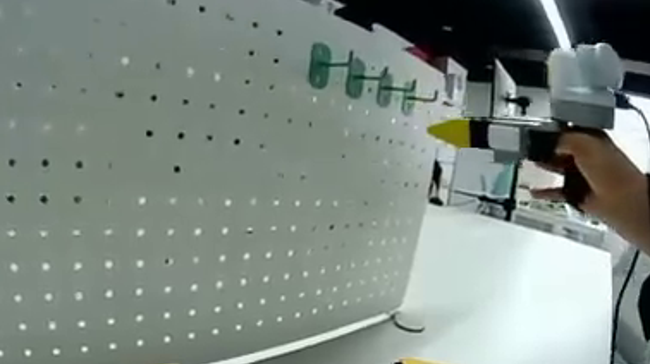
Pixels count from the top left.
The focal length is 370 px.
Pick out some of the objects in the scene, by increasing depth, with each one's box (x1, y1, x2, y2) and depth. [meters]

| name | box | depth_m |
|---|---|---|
| green plastic hook | [308, 43, 353, 89] | 0.332 |
| green plastic hook | [346, 57, 389, 100] | 0.367 |
| green plastic hook | [377, 67, 394, 108] | 0.398 |

